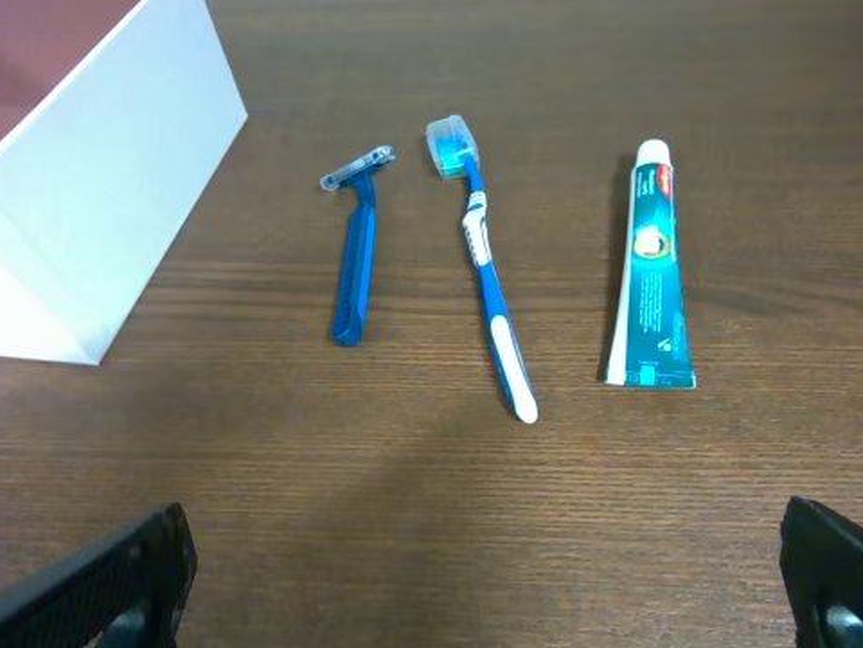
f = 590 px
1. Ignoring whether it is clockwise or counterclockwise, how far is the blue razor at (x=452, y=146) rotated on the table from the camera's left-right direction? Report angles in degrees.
79
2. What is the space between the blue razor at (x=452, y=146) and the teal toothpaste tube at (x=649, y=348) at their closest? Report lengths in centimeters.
3.2
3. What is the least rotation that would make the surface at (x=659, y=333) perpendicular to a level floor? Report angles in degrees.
75
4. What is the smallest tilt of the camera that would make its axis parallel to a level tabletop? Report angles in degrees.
52
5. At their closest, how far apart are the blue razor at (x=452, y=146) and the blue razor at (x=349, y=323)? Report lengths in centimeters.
2.0
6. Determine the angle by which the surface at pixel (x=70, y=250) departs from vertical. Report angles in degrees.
2
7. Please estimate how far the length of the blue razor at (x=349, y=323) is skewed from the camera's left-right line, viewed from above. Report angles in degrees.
85
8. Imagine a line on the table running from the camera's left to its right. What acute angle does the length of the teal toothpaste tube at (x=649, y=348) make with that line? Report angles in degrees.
83
